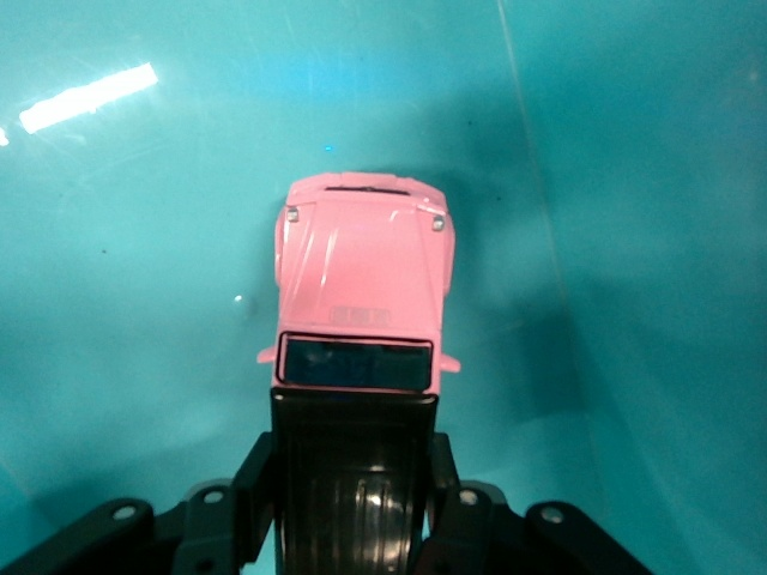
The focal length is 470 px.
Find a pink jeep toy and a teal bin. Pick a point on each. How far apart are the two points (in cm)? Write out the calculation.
Pink jeep toy: at (363, 240), depth ≈ 12.4 cm
Teal bin: at (590, 134), depth ≈ 12.7 cm
Gap in the image plane ≈ 6.9 cm
Depth gap = 12.7 - 12.4 = 0.3 cm
Straight-line distance = sqrt(gap in the image plane^2 + depth gap^2) = sqrt(6.9^2 + 0.3^2) = 6.9 cm
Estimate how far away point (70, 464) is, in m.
0.181
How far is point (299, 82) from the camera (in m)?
0.146
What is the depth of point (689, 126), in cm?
9.4
